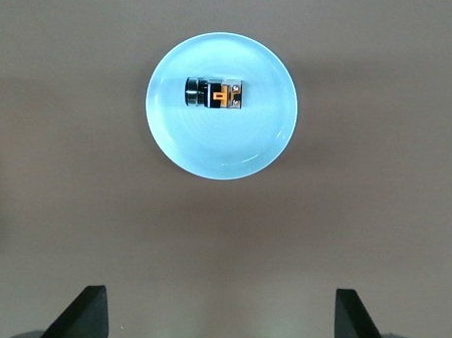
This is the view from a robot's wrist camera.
<question>Sideways adjustment for the blue plate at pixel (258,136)? Measure in metres.</question>
<answer>Should be 0.025 m to the right.</answer>
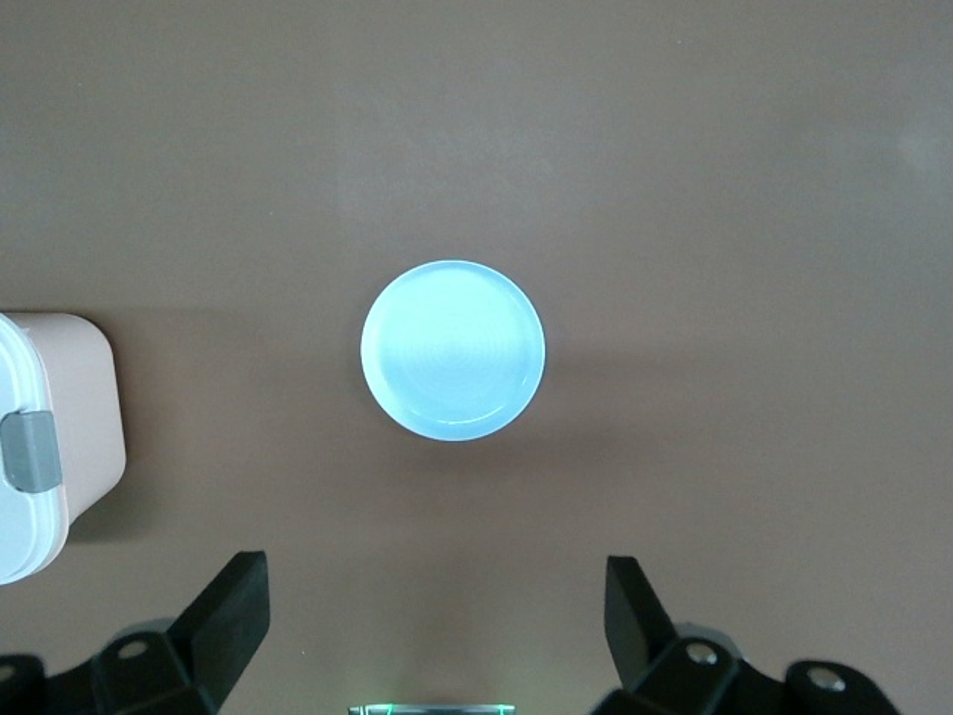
<question>Sideways adjustment for the box at pixel (45,404)? Measure in metres.</question>
<answer>Should be 0.336 m to the left.</answer>
